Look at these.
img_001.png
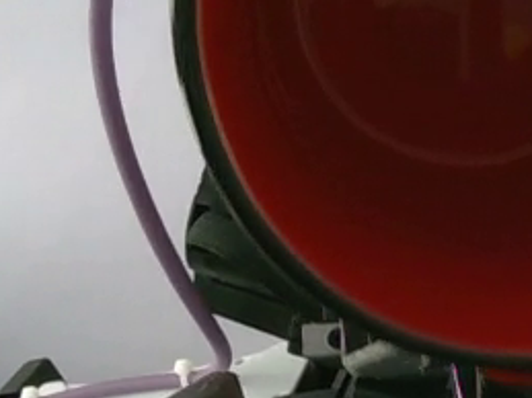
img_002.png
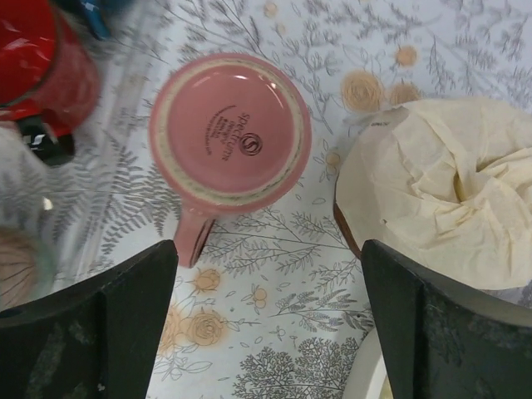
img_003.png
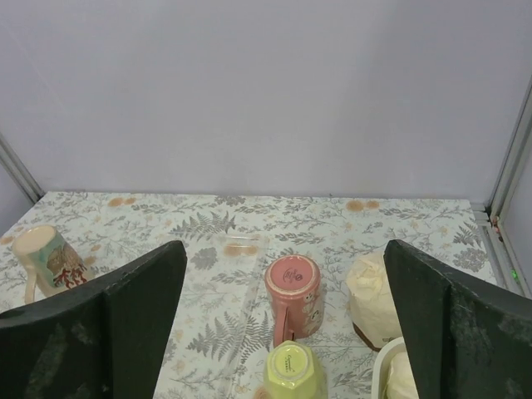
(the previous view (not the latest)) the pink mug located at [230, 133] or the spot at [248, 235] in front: the pink mug located at [230, 133]
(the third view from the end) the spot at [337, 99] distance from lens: 18cm
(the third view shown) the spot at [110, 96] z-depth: 80cm
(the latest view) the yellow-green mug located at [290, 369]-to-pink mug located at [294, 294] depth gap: 8cm
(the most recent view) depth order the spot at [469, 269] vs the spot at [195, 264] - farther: the spot at [195, 264]
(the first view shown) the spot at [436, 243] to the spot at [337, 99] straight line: 5cm
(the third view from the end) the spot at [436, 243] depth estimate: 14cm
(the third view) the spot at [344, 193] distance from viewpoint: 85cm
